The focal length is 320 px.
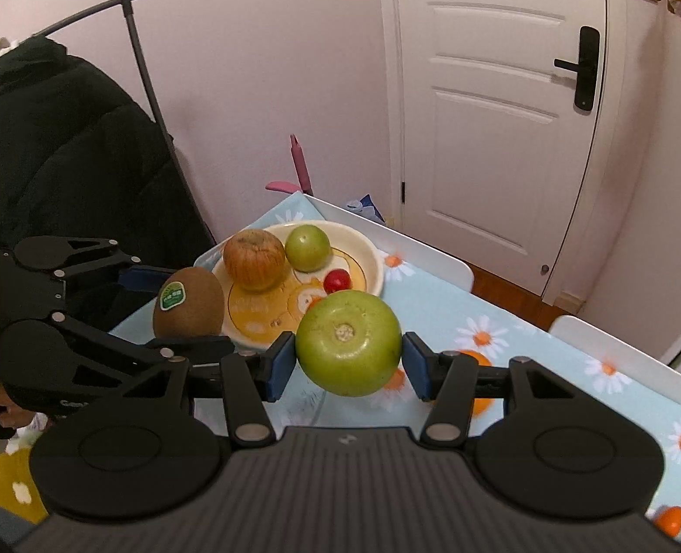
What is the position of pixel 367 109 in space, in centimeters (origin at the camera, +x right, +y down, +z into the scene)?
(10.5, -64.4, 113.9)

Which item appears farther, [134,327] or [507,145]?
[507,145]

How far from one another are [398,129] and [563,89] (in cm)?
71.5

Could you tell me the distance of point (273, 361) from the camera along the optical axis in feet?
0.348

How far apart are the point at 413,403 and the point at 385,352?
0.546 feet

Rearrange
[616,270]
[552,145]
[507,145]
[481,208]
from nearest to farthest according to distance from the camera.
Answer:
1. [616,270]
2. [552,145]
3. [507,145]
4. [481,208]

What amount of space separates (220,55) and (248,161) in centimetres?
32.8

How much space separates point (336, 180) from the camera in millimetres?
1197

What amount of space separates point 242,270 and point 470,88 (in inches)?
41.24

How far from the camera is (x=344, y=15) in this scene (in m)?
0.835

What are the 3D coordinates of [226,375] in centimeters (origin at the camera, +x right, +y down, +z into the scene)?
(-3.1, 2.8, 8.3)

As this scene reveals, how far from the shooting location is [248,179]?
910mm

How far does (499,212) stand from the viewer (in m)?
1.159

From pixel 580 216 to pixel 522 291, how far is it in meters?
0.474

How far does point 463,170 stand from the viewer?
1.168 metres

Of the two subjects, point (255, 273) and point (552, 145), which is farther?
point (552, 145)

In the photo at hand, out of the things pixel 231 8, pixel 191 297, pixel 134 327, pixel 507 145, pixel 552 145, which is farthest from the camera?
pixel 507 145

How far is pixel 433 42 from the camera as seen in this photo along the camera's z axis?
2.980 feet

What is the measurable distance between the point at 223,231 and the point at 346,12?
0.847 metres

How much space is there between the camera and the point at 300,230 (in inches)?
14.48

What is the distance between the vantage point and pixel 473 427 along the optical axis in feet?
0.778

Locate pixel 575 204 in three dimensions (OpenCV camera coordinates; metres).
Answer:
(0.821, -0.243, 0.899)

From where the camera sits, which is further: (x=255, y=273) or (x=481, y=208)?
(x=481, y=208)
